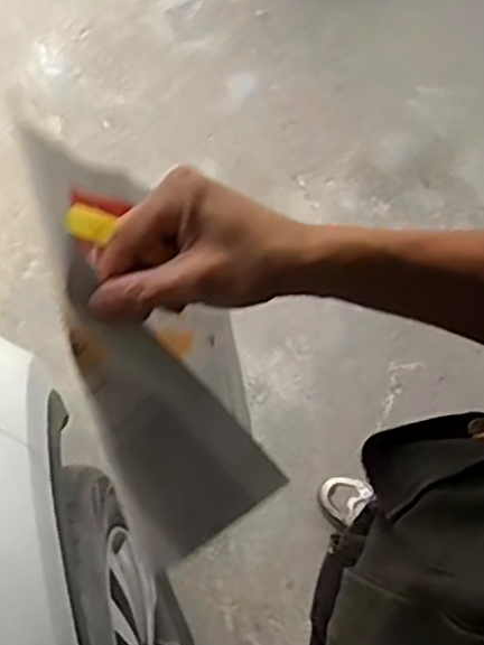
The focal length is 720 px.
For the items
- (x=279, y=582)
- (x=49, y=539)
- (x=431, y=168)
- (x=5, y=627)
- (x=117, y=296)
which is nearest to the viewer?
(x=117, y=296)

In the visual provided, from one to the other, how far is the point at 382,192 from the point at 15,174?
2.825ft

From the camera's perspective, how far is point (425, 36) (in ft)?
5.500

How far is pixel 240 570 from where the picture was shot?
4.734 ft

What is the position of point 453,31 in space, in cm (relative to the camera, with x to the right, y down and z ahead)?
(50.2, -69.1, 167.2)

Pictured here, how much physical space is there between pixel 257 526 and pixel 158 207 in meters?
1.203

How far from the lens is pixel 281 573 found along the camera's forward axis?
143.7cm

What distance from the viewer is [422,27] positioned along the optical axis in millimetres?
1697

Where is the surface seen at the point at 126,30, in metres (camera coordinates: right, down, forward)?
(-0.282, -0.711, 1.748)

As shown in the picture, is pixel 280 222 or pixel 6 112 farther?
pixel 6 112

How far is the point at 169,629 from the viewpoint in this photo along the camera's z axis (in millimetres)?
1307

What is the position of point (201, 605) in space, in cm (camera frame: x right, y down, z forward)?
(-7.9, 55.3, 141.9)

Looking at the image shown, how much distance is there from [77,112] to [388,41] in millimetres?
765

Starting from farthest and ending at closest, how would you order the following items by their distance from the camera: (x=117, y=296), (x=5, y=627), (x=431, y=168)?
(x=431, y=168) → (x=5, y=627) → (x=117, y=296)

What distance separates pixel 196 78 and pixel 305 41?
27.8 centimetres

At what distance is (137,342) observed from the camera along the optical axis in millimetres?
388

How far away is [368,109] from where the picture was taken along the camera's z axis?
1.715 metres

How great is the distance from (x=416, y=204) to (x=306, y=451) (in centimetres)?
62.8

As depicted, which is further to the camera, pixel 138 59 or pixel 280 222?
pixel 138 59

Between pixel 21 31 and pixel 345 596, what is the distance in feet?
5.728

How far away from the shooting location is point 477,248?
40.5 centimetres

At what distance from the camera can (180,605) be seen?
1409 millimetres

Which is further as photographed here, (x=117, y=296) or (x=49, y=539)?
(x=49, y=539)
